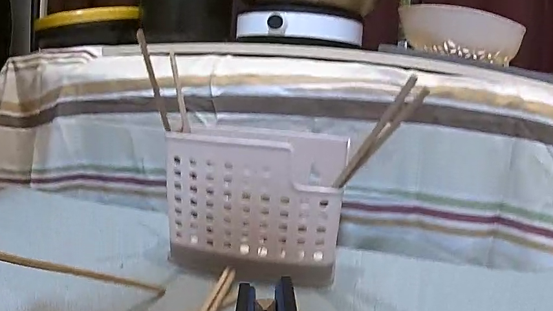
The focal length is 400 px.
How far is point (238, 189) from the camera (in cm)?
38.5
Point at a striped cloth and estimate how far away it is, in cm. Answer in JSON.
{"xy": [505, 174], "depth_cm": 48.2}
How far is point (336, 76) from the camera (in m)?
0.541
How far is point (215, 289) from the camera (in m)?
0.366
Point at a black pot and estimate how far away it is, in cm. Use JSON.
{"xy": [185, 4], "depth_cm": 74.7}
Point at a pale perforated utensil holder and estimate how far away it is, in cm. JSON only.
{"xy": [253, 203], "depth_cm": 38.7}
